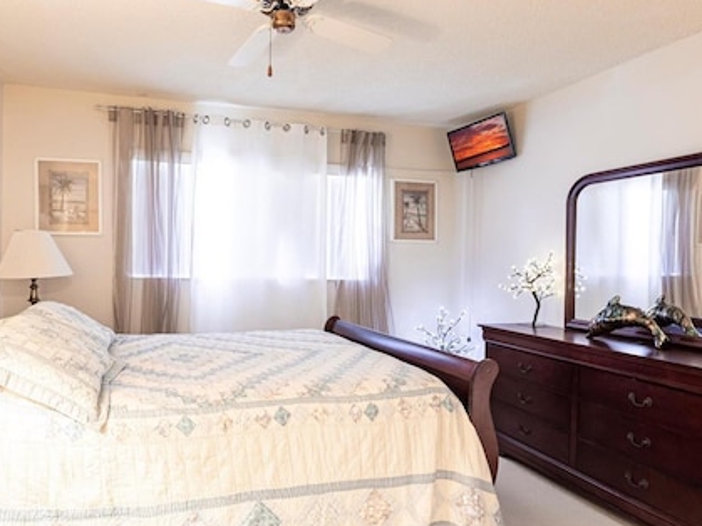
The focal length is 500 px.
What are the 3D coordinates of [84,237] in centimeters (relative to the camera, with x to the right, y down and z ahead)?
(-208, -20, 367)

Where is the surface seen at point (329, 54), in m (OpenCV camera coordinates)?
(-0.14, -1.29, 3.05)

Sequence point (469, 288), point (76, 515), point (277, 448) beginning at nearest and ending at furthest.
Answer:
point (76, 515) < point (277, 448) < point (469, 288)

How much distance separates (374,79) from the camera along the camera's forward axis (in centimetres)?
355

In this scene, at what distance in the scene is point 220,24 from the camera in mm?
2541

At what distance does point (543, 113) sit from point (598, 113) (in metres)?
0.50

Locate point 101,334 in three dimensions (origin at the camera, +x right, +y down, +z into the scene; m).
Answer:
(-1.37, 0.39, 2.61)

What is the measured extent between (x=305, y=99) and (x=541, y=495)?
3130mm

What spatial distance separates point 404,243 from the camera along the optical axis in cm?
482

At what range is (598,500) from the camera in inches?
117

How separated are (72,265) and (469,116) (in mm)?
3602

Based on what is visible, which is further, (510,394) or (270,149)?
(270,149)

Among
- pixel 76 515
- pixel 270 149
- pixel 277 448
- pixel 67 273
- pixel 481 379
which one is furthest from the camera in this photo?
pixel 270 149

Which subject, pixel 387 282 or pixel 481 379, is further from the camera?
pixel 387 282

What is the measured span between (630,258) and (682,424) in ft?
3.71

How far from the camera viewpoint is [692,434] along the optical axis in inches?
99.1

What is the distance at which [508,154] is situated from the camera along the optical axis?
428 cm

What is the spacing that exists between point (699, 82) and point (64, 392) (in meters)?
3.49

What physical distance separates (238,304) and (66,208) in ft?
5.08

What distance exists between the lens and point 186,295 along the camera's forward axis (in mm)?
3899

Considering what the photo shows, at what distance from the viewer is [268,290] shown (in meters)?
4.21

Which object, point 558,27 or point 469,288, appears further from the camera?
point 469,288

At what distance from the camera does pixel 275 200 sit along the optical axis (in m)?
4.20
